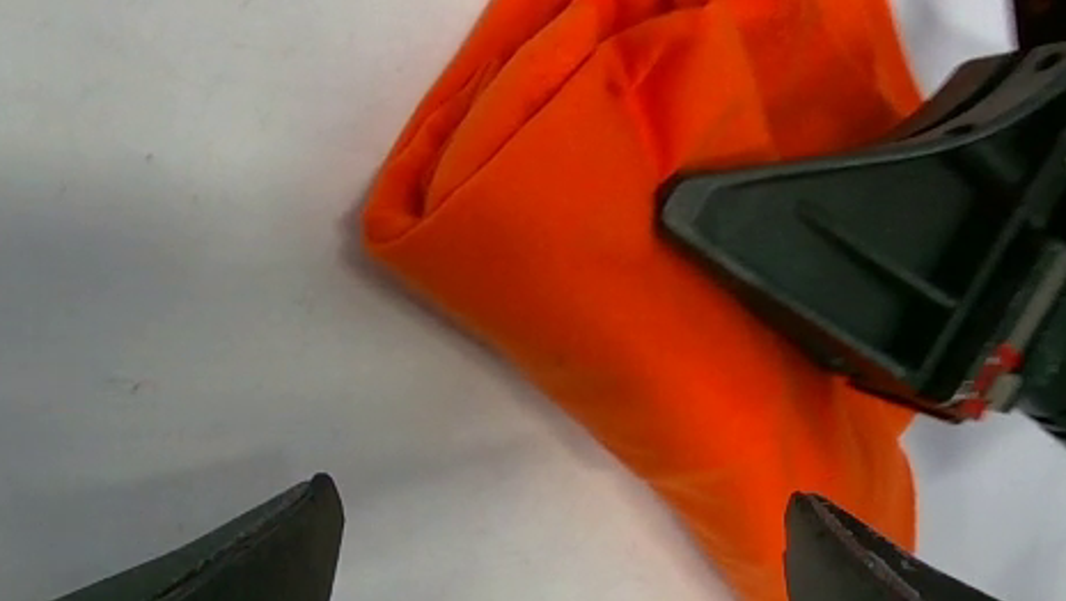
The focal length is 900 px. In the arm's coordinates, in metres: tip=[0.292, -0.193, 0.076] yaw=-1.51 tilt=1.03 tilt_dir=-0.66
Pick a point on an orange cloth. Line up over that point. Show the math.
Orange cloth: at (698, 21)
Where the gripper would land: (350, 445)
Error right in the picture ≈ 0.067 m
Error up in the picture ≈ 0.091 m
Picture right, in the arm's axes = (cos(yaw), sin(yaw)) = (cos(-1.51), sin(-1.51)) = (0.061, -0.998)
Picture up, in the arm's axes = (-sin(yaw), cos(yaw)) = (0.998, 0.061)
Move = error right × picture right + error up × picture up = 0.067 × (0.061, -0.998) + 0.091 × (0.998, 0.061) = (0.095, -0.061) m
Target = tip + move = (0.292, -0.193) + (0.095, -0.061) = (0.387, -0.254) m
Length of the move = √(0.095² + (-0.061)²) = 0.113 m
Lined up before moving (within 0.02 m)? 0.113 ≥ 0.02, so no
